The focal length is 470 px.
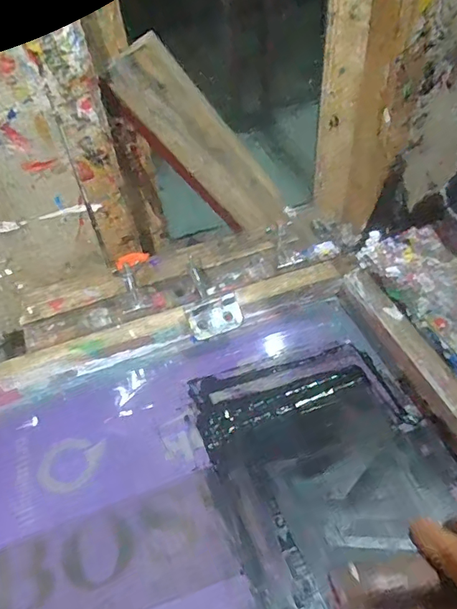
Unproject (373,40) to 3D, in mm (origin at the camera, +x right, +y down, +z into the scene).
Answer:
(205, -372, 669)

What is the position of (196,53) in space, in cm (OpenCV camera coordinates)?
(-12.5, -97.5, 184.8)

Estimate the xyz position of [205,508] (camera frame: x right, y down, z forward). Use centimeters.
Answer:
(-2.1, 19.2, 44.6)

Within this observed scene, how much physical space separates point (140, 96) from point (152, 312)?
268 mm

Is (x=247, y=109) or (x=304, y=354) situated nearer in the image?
(x=304, y=354)

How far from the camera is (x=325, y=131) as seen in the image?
0.78 metres

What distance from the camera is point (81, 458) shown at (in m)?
0.49

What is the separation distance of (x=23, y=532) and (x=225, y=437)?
0.685ft

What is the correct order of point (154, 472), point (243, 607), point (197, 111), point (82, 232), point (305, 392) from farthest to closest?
point (82, 232)
point (197, 111)
point (305, 392)
point (154, 472)
point (243, 607)

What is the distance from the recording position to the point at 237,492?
455 mm

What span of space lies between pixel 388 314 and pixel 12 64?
48.3cm

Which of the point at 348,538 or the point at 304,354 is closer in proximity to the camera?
the point at 348,538

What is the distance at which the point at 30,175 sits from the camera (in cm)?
57.2

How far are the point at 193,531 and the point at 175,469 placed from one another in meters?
0.06

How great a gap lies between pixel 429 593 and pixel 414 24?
0.64m

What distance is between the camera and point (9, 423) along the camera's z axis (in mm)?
524

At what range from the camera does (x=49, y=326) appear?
0.62 metres

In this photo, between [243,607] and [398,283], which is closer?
[243,607]

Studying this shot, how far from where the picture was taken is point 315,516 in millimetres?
437

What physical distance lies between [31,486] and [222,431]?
199 millimetres

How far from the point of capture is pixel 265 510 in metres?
0.44

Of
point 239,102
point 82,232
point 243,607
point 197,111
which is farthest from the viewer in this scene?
point 239,102

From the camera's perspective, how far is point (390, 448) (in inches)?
18.73
